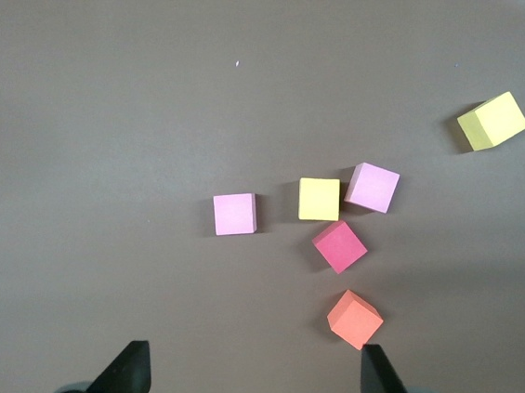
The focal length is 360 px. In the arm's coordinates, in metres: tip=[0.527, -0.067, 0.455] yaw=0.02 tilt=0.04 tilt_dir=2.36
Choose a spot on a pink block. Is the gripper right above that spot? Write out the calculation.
Pink block: at (338, 245)
Going straight down, the gripper lands at: (280, 246)
Gap right in the image ≈ 0.092 m
Gap up in the image ≈ 0.006 m
Image right, in the arm's axes = (cos(yaw), sin(yaw)) = (cos(0.02), sin(0.02)) = (1.000, 0.020)
Image up, in the arm's axes = (-sin(yaw), cos(yaw)) = (-0.020, 1.000)
Move = gap right × image right + gap up × image up = 0.092 × (1.000, 0.020) + 0.006 × (-0.020, 1.000) = (0.092, 0.008) m
Target = tip + move = (0.527, -0.067) + (0.092, 0.008) = (0.619, -0.059) m
Distance to move = √(0.092² + 0.008²) = 0.092 m
Lined up (within 0.02 m)? 0.092 ≥ 0.02, so no
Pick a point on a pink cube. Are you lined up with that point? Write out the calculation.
Pink cube: at (233, 209)
Going straight down, the gripper lands at: (280, 246)
Gap right in the image ≈ -0.070 m
Gap up in the image ≈ 0.066 m
Image right, in the arm's axes = (cos(yaw), sin(yaw)) = (cos(0.02), sin(0.02)) = (1.000, 0.020)
Image up, in the arm's axes = (-sin(yaw), cos(yaw)) = (-0.020, 1.000)
Move = gap right × image right + gap up × image up = -0.070 × (1.000, 0.020) + 0.066 × (-0.020, 1.000) = (-0.071, 0.065) m
Target = tip + move = (0.527, -0.067) + (-0.071, 0.065) = (0.456, -0.002) m
Distance to move = √((-0.071)² + 0.065²) = 0.096 m
Lined up (within 0.02 m)? 0.096 ≥ 0.02, so no
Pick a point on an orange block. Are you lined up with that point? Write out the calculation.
Orange block: at (353, 320)
Going straight down, the gripper lands at: (280, 246)
Gap right in the image ≈ 0.116 m
Gap up in the image ≈ -0.114 m
Image right, in the arm's axes = (cos(yaw), sin(yaw)) = (cos(0.02), sin(0.02)) = (1.000, 0.020)
Image up, in the arm's axes = (-sin(yaw), cos(yaw)) = (-0.020, 1.000)
Move = gap right × image right + gap up × image up = 0.116 × (1.000, 0.020) + (-0.114) × (-0.020, 1.000) = (0.118, -0.112) m
Target = tip + move = (0.527, -0.067) + (0.118, -0.112) = (0.645, -0.179) m
Distance to move = √(0.118² + (-0.112)²) = 0.163 m
Lined up (within 0.02 m)? 0.163 ≥ 0.02, so no
